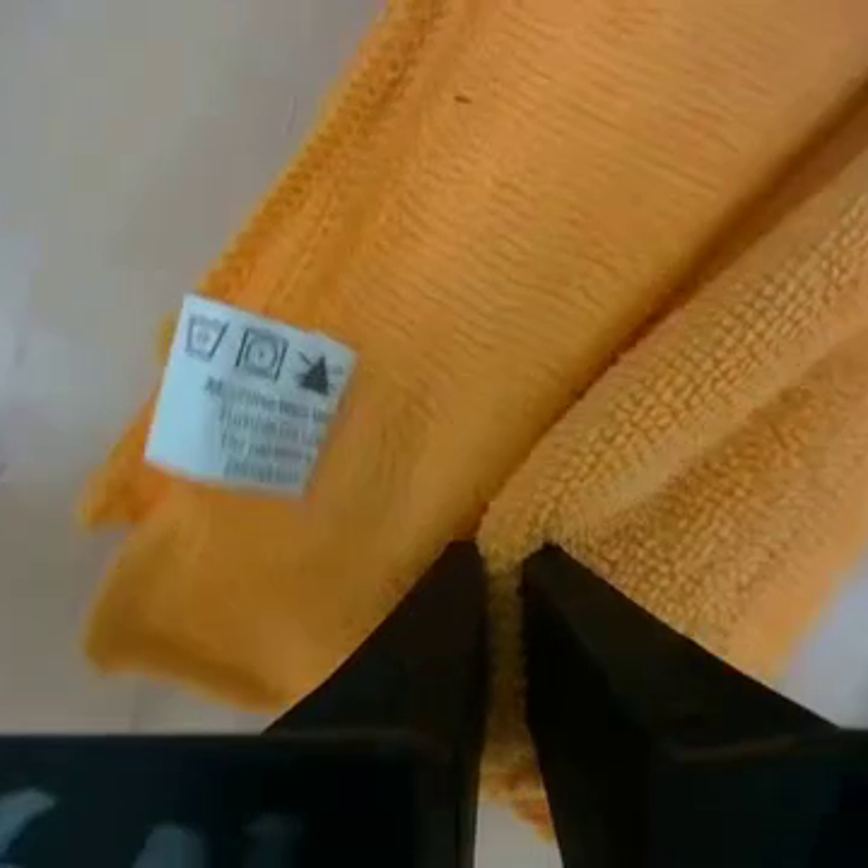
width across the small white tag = 2.5 centimetres
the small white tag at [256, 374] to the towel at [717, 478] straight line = 7.0 centimetres
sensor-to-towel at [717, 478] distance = 11.8 centimetres
